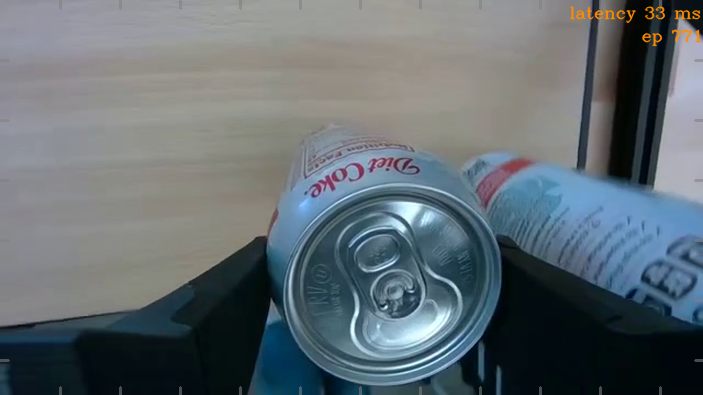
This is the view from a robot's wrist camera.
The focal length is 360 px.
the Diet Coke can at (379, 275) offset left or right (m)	left 0.003
